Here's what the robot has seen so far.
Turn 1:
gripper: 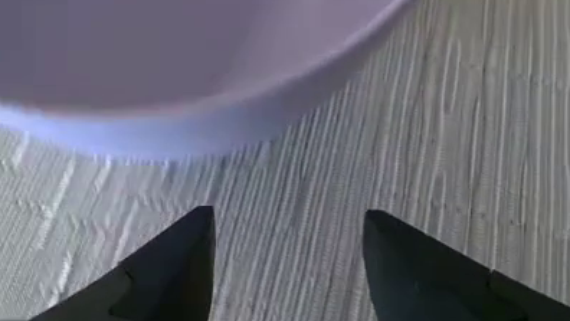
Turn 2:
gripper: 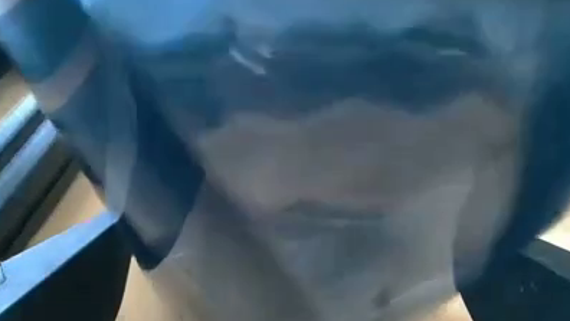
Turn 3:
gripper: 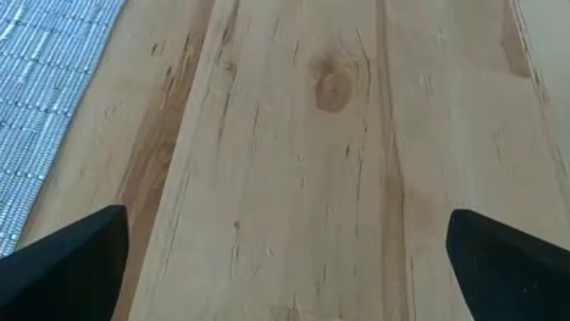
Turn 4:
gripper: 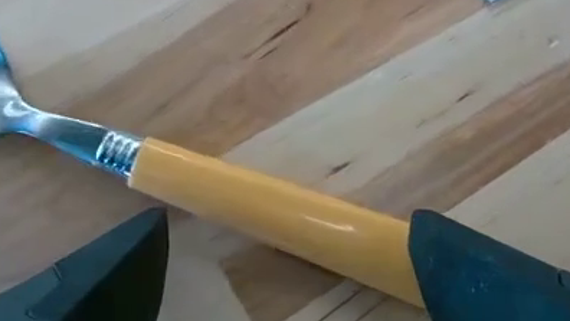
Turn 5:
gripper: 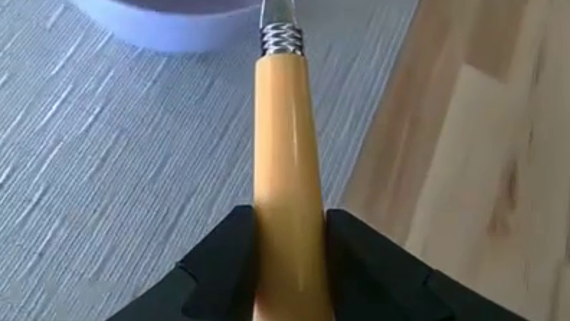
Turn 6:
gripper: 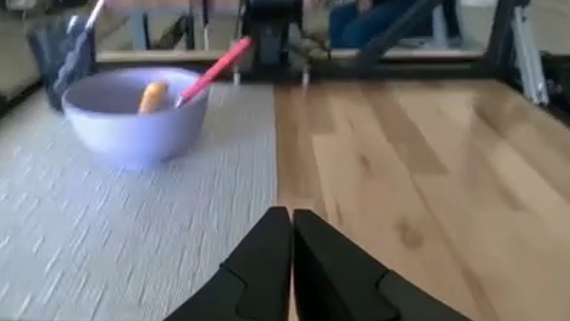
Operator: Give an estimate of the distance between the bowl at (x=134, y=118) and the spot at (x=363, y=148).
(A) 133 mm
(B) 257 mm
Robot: (B) 257 mm
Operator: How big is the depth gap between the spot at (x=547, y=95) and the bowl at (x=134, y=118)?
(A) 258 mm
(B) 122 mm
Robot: (A) 258 mm
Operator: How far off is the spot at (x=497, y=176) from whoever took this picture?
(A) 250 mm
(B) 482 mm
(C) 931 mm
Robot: (B) 482 mm
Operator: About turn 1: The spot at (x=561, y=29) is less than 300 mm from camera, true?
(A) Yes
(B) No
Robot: (A) Yes
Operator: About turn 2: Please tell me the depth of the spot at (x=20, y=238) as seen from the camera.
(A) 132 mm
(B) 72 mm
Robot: (A) 132 mm
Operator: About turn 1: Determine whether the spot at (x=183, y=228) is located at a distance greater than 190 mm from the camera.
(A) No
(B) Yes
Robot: (A) No
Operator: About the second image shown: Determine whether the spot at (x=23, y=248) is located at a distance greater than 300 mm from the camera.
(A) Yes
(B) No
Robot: (B) No
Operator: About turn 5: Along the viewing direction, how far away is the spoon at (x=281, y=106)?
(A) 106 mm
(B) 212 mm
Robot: (A) 106 mm
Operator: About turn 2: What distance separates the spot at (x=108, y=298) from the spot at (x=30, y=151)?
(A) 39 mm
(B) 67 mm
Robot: (B) 67 mm
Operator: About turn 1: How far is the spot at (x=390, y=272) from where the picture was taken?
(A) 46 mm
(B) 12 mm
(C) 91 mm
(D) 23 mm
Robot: (C) 91 mm
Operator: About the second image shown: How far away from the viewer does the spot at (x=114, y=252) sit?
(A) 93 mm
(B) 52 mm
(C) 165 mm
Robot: (A) 93 mm
